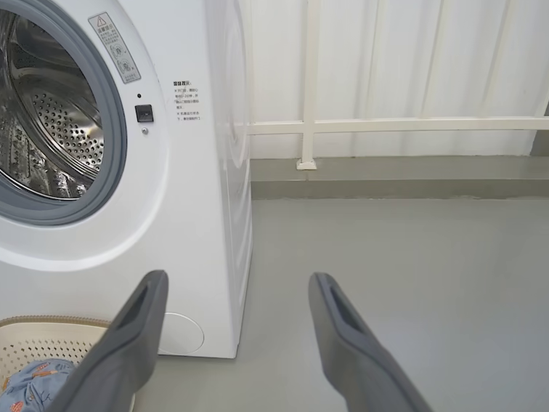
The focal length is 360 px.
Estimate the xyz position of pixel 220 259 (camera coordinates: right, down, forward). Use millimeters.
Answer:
(-80, 79, 523)

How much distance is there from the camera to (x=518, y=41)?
117.1 centimetres

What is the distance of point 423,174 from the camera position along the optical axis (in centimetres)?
124.0

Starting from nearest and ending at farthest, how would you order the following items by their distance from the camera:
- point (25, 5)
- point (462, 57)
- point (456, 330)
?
point (25, 5), point (456, 330), point (462, 57)

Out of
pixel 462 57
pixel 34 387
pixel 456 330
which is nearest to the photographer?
pixel 34 387

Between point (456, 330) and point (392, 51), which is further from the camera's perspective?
point (392, 51)

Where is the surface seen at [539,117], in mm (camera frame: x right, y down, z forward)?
(832, -278, 1249)

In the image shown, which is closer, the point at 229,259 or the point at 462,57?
the point at 229,259

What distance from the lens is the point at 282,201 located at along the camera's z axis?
4.165 ft

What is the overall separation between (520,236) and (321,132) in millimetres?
624

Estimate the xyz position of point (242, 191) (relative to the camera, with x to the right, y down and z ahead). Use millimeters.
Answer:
(-64, -27, 694)

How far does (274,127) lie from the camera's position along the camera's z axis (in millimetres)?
1201

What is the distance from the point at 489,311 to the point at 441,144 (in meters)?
0.750

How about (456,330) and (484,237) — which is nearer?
(456,330)

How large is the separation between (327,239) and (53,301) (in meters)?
0.700

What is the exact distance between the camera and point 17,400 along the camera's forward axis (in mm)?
462

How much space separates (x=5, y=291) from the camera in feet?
1.869

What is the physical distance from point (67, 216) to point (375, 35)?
1.020m

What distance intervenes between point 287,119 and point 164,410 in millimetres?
959

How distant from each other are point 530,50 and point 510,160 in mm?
350

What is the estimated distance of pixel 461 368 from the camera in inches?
25.27

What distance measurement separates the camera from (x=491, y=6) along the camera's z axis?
113.4 cm

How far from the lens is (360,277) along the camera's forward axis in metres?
0.871
